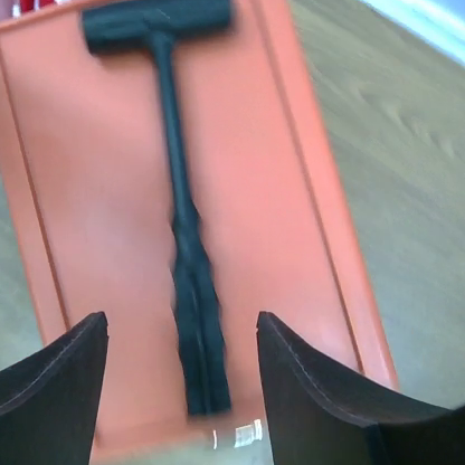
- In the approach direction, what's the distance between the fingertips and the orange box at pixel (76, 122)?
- 11.4 cm
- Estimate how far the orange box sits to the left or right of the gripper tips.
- left 5.4 cm
